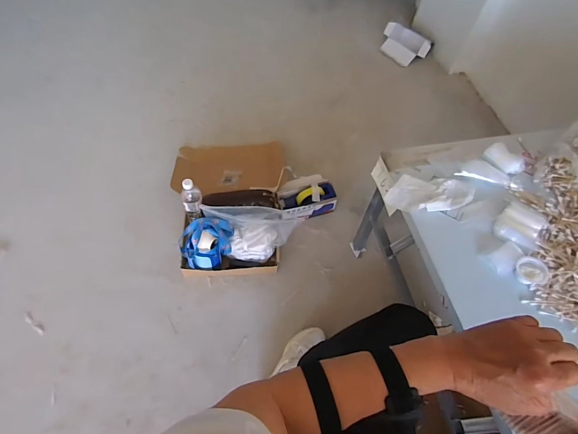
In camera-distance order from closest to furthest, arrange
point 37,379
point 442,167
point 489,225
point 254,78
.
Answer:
point 489,225 → point 442,167 → point 37,379 → point 254,78

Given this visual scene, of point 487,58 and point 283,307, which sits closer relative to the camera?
point 283,307

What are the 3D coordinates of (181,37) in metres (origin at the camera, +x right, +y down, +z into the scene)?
(-0.532, -0.882, 1.619)

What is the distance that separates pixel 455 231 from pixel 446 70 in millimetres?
1288

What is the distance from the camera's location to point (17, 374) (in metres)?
0.889

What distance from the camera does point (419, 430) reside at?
0.898 metres

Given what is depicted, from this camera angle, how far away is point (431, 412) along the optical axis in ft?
2.923

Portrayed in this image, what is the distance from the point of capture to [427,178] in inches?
31.10

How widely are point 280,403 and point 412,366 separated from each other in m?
0.141

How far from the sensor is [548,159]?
77.5 cm

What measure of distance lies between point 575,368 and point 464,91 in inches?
60.85

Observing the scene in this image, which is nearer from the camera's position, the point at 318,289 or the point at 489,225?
the point at 489,225

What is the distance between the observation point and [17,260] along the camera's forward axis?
3.402 ft

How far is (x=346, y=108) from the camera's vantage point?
1601 mm

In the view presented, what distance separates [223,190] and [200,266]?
1.110 feet

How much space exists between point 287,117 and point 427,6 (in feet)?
2.952

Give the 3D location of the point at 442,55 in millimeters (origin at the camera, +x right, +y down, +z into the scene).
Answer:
(740, -784, 1657)

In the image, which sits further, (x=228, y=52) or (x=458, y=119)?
(x=228, y=52)

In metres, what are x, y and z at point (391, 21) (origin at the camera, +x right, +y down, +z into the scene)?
(0.552, -1.061, 1.836)

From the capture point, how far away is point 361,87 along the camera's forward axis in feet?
5.472

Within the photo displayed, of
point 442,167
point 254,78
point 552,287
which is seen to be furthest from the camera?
point 254,78

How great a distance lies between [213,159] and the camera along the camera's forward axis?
4.202 ft

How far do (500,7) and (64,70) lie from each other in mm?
1869
